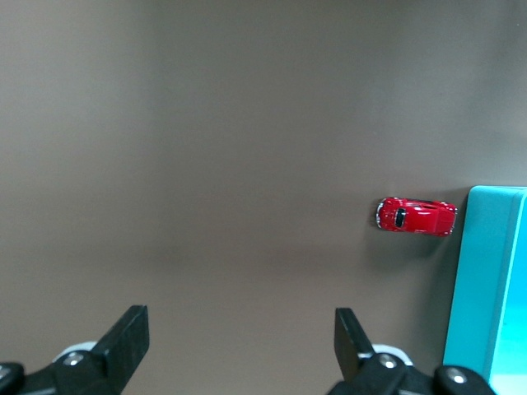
How far left/right must the TCP travel to sit in line with the blue box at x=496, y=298?
A: 24 cm left
B: 24 cm right
Answer: B
The blue box is how far from the camera?
A: 13 cm
B: 32 cm
C: 8 cm
D: 20 cm
Answer: B
